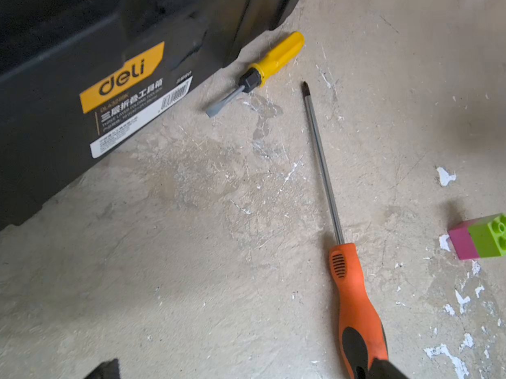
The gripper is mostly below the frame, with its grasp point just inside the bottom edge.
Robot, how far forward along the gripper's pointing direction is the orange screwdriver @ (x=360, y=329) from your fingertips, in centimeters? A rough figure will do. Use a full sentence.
Along the gripper's pointing direction, the orange screwdriver @ (x=360, y=329) lies ahead of the fingertips by 8 centimeters.

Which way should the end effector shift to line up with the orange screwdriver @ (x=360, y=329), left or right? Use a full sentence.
In this image, the orange screwdriver @ (x=360, y=329) sits on the gripper's right.

